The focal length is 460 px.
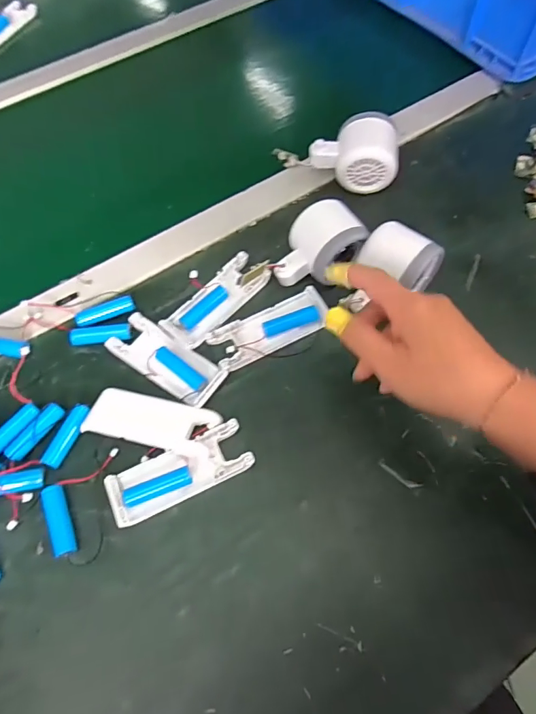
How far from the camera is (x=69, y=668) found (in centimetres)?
29.5

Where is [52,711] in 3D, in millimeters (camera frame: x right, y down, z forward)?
(-135, 222, 285)

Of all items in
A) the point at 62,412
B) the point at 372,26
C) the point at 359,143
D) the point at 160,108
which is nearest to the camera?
the point at 62,412

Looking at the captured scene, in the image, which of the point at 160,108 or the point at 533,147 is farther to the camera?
the point at 160,108

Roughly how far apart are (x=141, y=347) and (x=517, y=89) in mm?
513

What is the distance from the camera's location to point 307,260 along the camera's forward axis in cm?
39.4

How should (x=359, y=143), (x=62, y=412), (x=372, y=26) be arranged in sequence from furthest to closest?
(x=372, y=26) > (x=359, y=143) > (x=62, y=412)

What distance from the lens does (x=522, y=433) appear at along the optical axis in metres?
0.252

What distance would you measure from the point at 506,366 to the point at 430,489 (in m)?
0.116

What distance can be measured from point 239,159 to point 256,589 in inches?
30.57

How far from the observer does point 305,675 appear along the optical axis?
0.287m

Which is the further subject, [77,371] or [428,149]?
[428,149]

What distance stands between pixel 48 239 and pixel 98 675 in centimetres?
68.4

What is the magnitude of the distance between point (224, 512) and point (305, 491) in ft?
0.202

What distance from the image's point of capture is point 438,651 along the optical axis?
291 millimetres

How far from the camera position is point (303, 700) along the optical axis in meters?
0.281

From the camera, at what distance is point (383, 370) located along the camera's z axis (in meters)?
0.291

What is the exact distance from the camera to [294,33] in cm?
72.5

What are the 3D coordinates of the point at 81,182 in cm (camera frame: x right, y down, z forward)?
(-31.7, -29.6, 77.3)

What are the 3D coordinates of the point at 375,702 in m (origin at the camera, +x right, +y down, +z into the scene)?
(0.066, 0.212, 0.278)

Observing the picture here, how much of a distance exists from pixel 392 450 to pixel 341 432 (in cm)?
4.0

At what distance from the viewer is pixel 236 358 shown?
1.258 feet

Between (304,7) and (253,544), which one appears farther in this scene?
(304,7)
